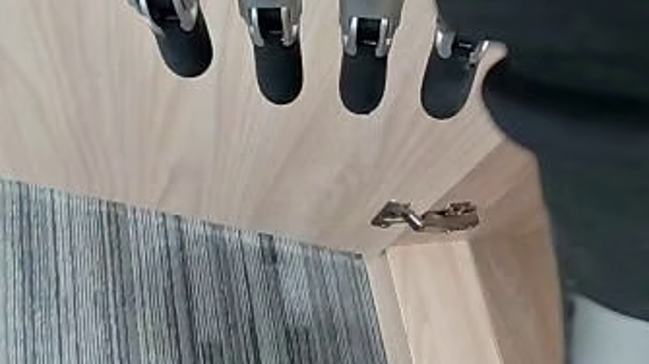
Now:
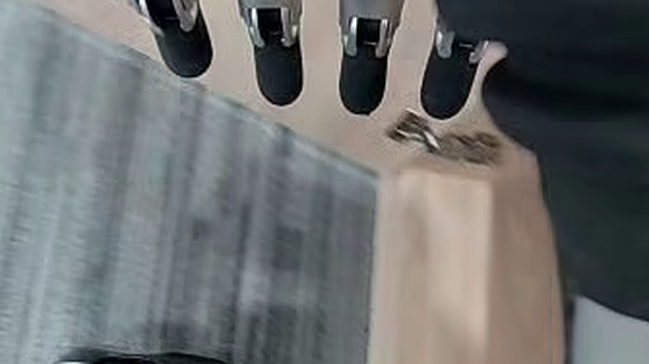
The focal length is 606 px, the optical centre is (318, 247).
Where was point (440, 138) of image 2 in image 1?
[421, 216]
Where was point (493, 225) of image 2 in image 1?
[482, 276]
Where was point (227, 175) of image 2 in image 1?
[224, 293]
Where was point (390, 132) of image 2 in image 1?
[373, 220]
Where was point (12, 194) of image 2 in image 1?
out of view
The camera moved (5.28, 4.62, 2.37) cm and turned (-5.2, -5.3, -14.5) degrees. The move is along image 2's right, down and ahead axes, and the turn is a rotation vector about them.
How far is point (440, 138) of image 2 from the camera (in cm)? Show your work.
In image 1: (421, 216)
Lens distortion: small
With the camera's turn undone = (421, 216) rotated by (5.2, 5.3, 14.5) degrees = (492, 195)
Shift in y = 195 - 138 = 57 px
Pixels from centre = 195 - 247 = -52 px
Depth = (focal length × move down - pixels from centre × move ahead) / shift = (606 × 4.62 - (-52) × 2.37) / 57 = (2799.72 - (-123.24)) / 57 = 2922.96 / 57 = 51.3 cm
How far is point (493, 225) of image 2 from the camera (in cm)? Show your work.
In image 1: (482, 276)
Lens distortion: small
With the camera's turn undone = (482, 276) rotated by (5.2, 5.3, 14.5) degrees = (537, 270)
Shift in y = 270 - 225 = 45 px
Pixels from centre = 270 - 247 = 23 px
Depth = (focal length × move down - pixels from centre × move ahead) / shift = (606 × 4.62 - 23 × 2.37) / 45 = (2799.72 - 54.51) / 45 = 2745.21 / 45 = 61.0 cm
